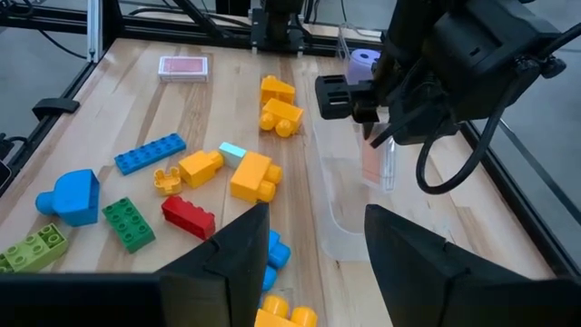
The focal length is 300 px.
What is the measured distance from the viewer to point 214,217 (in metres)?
0.389

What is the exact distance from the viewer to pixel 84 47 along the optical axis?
0.635m

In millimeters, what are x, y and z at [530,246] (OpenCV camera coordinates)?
(349, 118, 426)

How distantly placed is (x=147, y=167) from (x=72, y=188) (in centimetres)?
9.6

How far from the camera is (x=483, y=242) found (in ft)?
1.375

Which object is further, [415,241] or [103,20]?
[103,20]

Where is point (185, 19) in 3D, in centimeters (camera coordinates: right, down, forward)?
(-25.9, -36.1, 72.8)

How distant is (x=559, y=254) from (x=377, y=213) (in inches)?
18.50

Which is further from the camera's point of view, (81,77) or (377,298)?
(81,77)

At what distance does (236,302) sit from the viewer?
66 millimetres

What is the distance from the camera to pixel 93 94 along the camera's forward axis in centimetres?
52.1

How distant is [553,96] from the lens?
2640 mm

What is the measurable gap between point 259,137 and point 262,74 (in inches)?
7.74

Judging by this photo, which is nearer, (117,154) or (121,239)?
(121,239)

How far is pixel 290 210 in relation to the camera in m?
0.413

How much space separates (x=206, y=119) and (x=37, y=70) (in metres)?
2.105

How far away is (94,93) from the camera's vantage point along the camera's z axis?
1.719 ft
